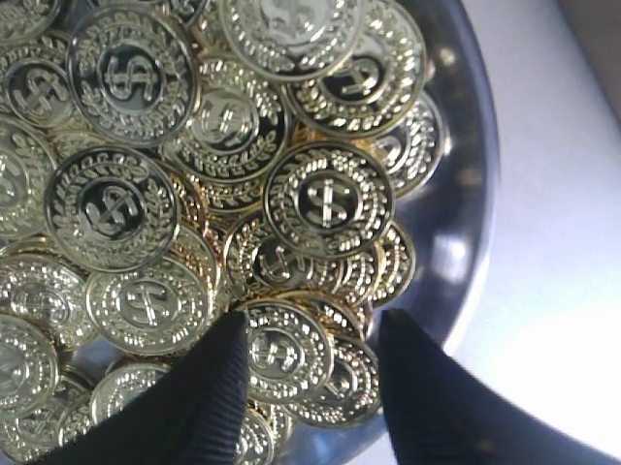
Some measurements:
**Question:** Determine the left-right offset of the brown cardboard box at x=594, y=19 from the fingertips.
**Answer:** right: 6 cm

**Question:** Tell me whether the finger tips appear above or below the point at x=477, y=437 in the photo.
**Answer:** above

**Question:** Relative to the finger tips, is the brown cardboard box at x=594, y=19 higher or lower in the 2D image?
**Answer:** higher

